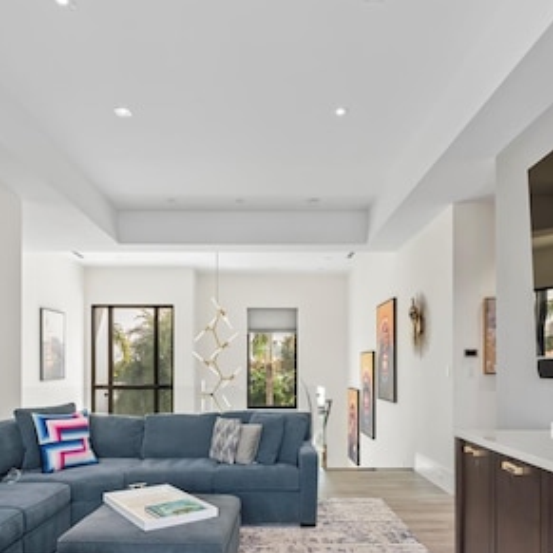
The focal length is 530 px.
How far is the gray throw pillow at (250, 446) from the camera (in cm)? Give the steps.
Opposite edges: (252, 423), (244, 464)
Physical size ≈ 33.6 cm
Apparent size = √((252 − 244)² + (464 − 423)²) = 42 px
Depth = focal length × physical size ÷ apparent size = 530 × 33.6 ÷ 42 = 424.0 cm
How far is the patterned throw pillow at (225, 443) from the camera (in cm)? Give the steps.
Opposite edges: (229, 418), (220, 463)
Physical size ≈ 37.7 cm
Apparent size = √((229 − 220)² + (463 − 418)²) = 46 px
Depth = focal length × physical size ÷ apparent size = 530 × 37.7 ÷ 46 = 434.4 cm
